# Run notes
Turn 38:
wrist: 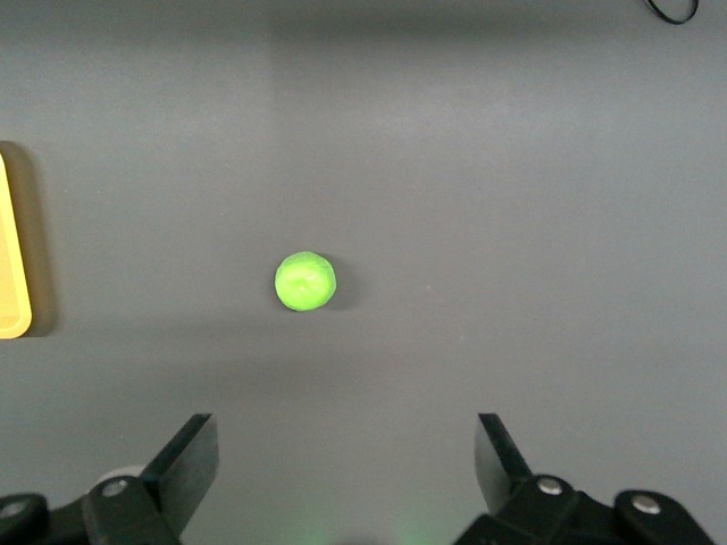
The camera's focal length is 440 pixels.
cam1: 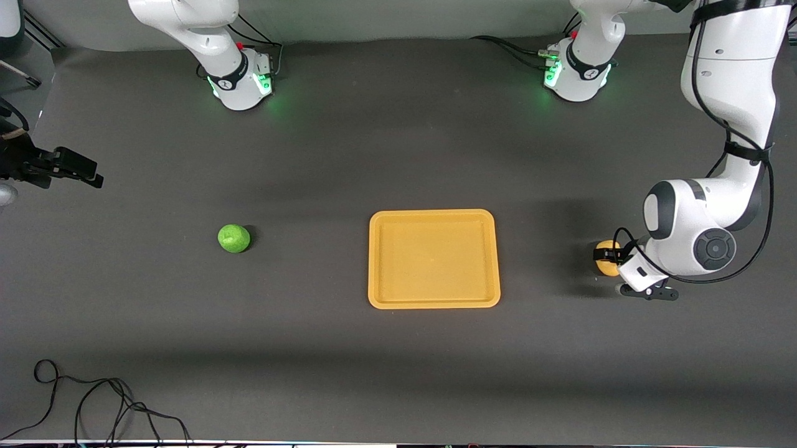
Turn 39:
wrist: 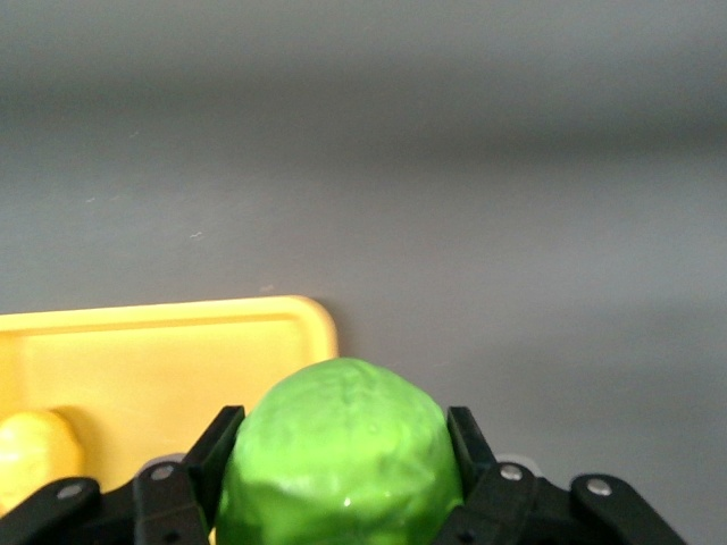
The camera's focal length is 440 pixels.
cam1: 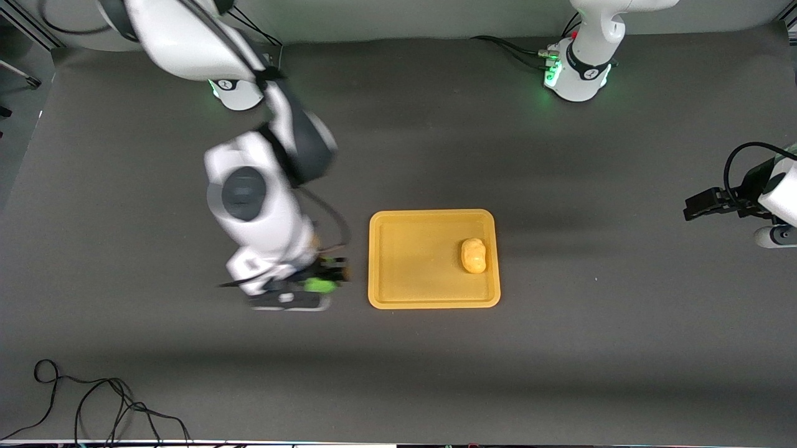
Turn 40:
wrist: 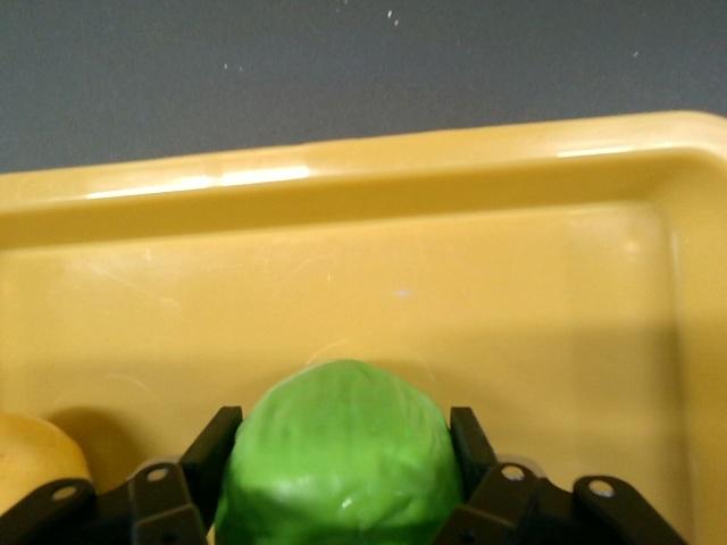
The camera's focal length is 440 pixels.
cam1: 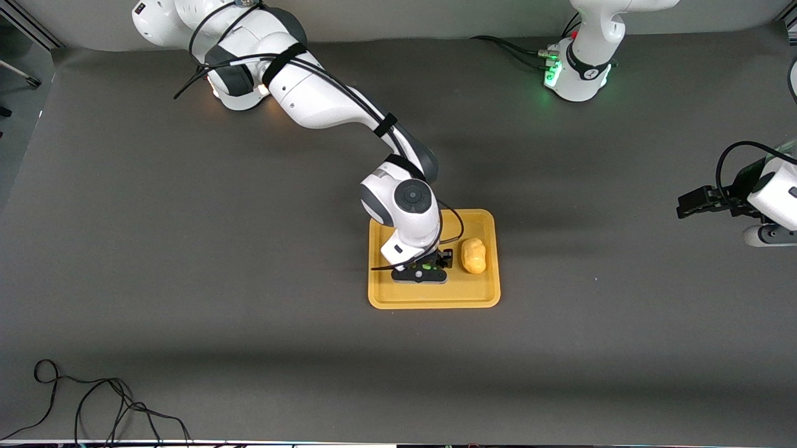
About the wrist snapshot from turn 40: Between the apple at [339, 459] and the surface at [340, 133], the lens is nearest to the apple at [339, 459].
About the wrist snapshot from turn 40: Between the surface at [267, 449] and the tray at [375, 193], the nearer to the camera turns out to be the surface at [267, 449].
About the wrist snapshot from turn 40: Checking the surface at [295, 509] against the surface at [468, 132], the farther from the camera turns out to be the surface at [468, 132].
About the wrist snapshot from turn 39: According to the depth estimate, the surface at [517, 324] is three hundred ninety-two millimetres from the camera.
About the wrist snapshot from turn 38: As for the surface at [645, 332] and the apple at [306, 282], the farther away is the surface at [645, 332].
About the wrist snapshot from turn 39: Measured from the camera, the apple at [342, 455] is one hundred eleven millimetres away.
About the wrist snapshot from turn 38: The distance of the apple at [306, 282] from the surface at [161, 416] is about three hundred twenty-two millimetres.
